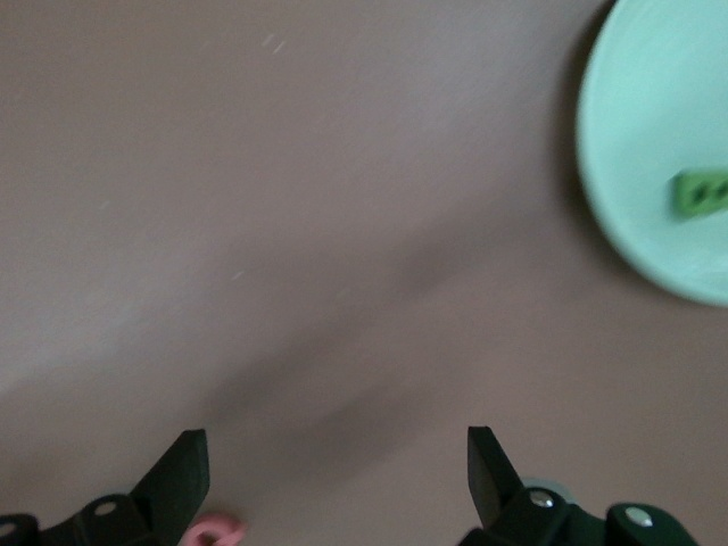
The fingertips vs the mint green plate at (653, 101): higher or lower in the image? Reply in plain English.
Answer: The fingertips are lower in the image.
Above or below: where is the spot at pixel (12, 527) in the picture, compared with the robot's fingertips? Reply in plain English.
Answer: In the picture, the spot at pixel (12, 527) is below the robot's fingertips.
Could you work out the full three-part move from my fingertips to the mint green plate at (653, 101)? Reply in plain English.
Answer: Approximately 6.5 in to the right, 5.6 in up and 3.4 in forward.
